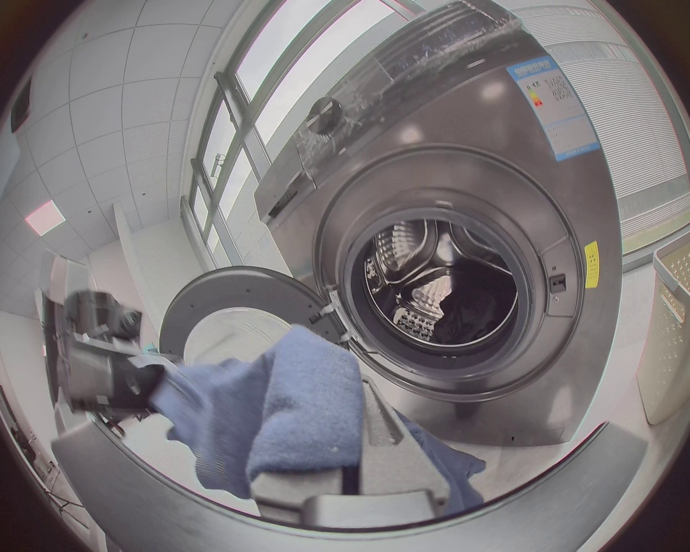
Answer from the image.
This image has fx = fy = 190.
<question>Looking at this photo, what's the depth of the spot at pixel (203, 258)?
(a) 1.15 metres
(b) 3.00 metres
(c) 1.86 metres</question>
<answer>(b) 3.00 metres</answer>
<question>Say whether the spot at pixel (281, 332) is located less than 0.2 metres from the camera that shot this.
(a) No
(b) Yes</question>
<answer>(a) No</answer>
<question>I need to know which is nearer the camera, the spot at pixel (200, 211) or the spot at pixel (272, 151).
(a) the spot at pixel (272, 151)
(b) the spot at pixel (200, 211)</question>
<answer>(a) the spot at pixel (272, 151)</answer>
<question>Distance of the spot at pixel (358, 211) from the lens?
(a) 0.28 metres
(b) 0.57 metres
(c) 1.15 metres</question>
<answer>(a) 0.28 metres</answer>
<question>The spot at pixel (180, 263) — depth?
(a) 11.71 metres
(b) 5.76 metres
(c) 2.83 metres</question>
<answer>(c) 2.83 metres</answer>
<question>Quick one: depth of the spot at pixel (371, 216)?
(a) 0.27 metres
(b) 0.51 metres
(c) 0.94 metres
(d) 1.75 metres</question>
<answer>(a) 0.27 metres</answer>
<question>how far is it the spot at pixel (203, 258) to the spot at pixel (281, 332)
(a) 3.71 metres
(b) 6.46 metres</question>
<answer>(a) 3.71 metres</answer>
